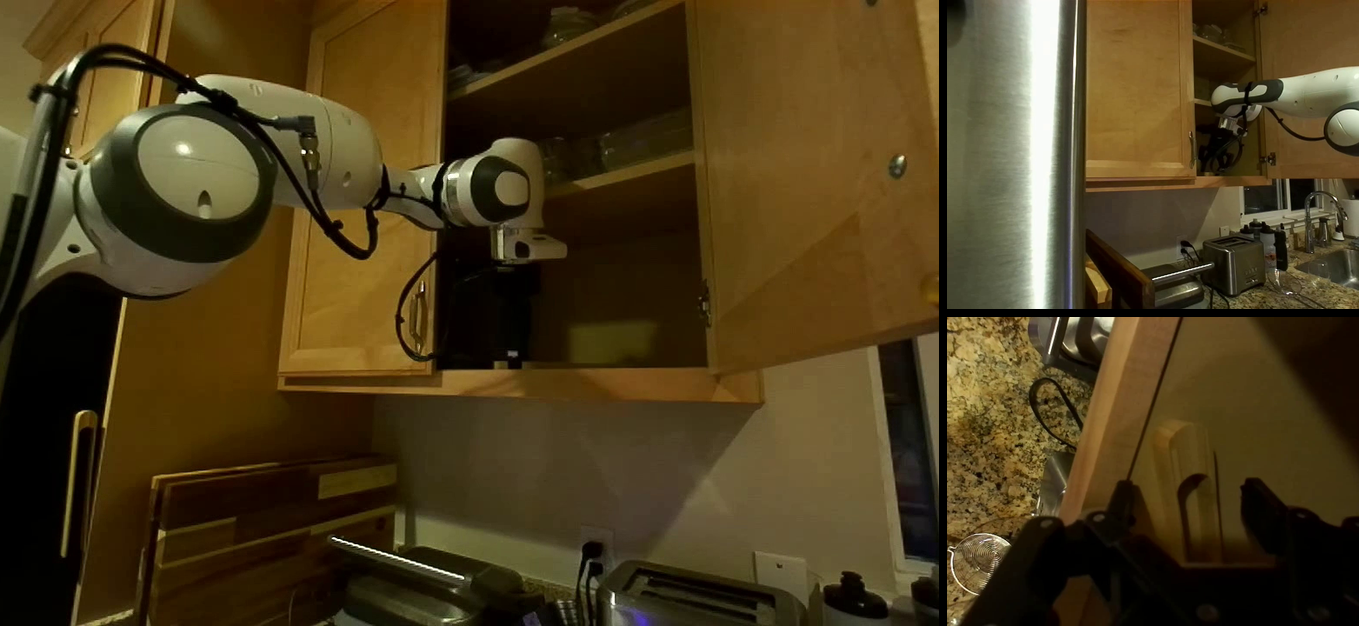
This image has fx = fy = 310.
**How far are the spot at (976,451) and the spot at (1173,368) from each other? In millimetres, please. Format: JSON**
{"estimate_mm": 559}

**Could you estimate how far the spot at (1073,425) is from the camera? In millimetres, please. Format: JSON**
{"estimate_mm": 646}

**Please report the distance between the lens and the spot at (1237,432). In millimetres, please. Format: JSON**
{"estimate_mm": 176}

**In this picture, how far from the camera is the spot at (1024,589)? In millimetres, please. Format: JSON**
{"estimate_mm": 83}

**When you look at this picture and think about how far things are from the camera, which would you say is nearer, the spot at (1173,368) or the spot at (1044,383)? Format: JSON**
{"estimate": "spot at (1173,368)"}

**From the camera, how far is the spot at (1343,385)? In millimetres, please. Format: JSON**
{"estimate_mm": 197}

**Can you tell how far the spot at (976,451) is from the camera? In millimetres, please. Format: JSON**
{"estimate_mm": 586}

**Judging from the image, how far is the spot at (1343,385) from the spot at (1237,432)? In millimetres, please. Format: JSON**
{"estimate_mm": 76}

